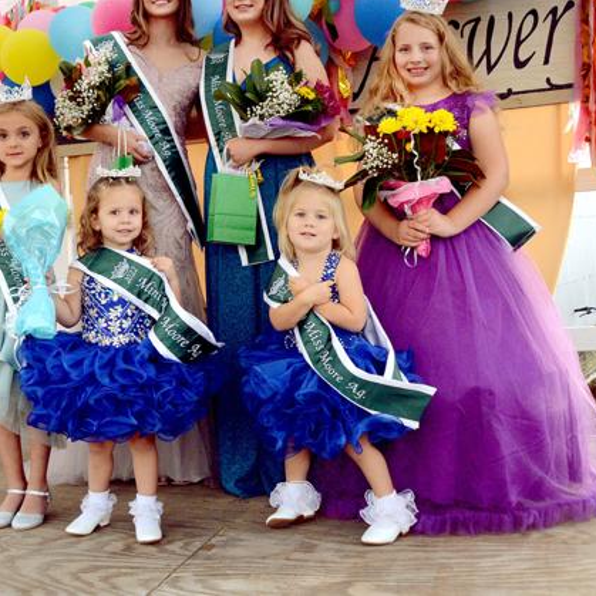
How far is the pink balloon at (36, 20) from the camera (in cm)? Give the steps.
Edges: (17, 28), (55, 11)
True span ≈ 15.6 cm
Span in pixels = √((55 - 17)² + (28 - 11)²) = 42 px
Focal length ≈ 810 px
Distance from the camera = focal length · true span / span in pixels = 810 · 15.6 / 42 = 300.9 cm
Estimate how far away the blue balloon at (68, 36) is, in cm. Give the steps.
Edges: (71, 5), (71, 62)
True span ≈ 20.1 cm
Span in pixels = 62 - 5 = 57 px
Distance from the camera = focal length · true span / span in pixels = 810 · 20.1 / 57 = 285.6 cm
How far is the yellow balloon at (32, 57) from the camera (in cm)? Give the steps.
Edges: (0, 58), (59, 58)
True span ≈ 21.8 cm
Span in pixels = 59 - 0 = 59 px
Distance from the camera = focal length · true span / span in pixels = 810 · 21.8 / 59 = 299.3 cm
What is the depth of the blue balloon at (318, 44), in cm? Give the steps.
Edges: (308, 18), (328, 61)
True span ≈ 17.1 cm
Span in pixels = √((328 - 308)² + (61 - 18)²) = 47 px
Distance from the camera = focal length · true span / span in pixels = 810 · 17.1 / 47 = 294.7 cm
